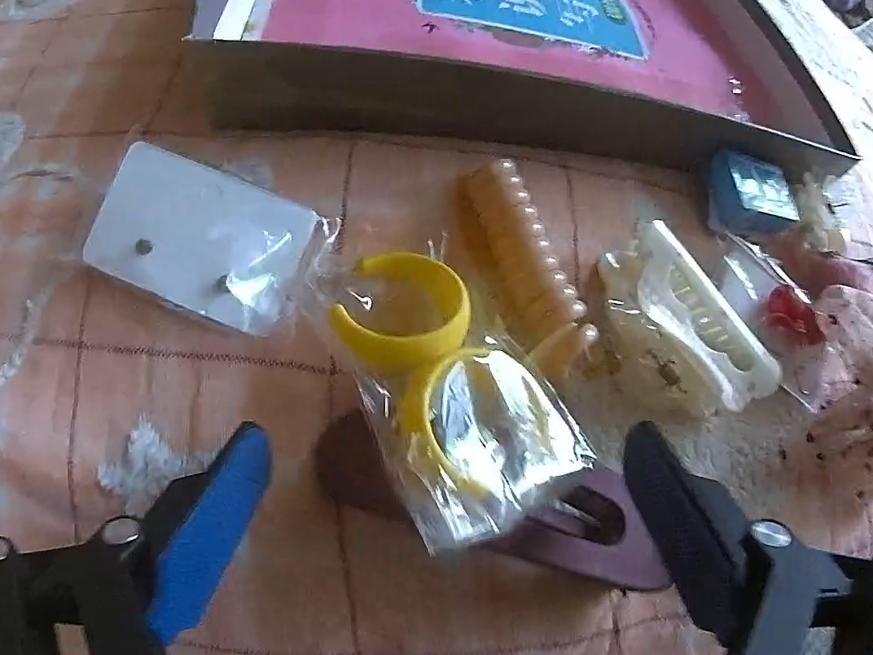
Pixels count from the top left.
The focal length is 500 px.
The length of the pearl hair clip is about 6.7cm.
Of the white earring card and the shallow cardboard box, the camera is closer to the white earring card.
The pearl hair clip has a width of 2.3cm.
Taking depth into account, the peach quilt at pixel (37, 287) and the shallow cardboard box at pixel (485, 99) are 15.7cm apart.
Measured point to point, the pearl hair clip at pixel (526, 262) and the white earring card at pixel (200, 238) are 9.3cm apart.
Looking through the camera, the peach quilt is about 11.9cm away.
